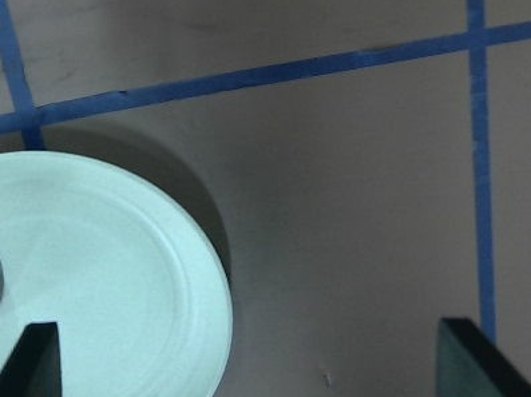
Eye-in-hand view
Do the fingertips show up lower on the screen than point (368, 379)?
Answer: No.
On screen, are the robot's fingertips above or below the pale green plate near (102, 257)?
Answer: In the image, the robot's fingertips are below the pale green plate near (102, 257).
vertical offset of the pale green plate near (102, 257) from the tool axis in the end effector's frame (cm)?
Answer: It's 4.0 cm down.
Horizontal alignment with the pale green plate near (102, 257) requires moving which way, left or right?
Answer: The answer is left.
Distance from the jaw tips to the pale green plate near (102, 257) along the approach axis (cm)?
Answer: Approx. 17.5 cm.
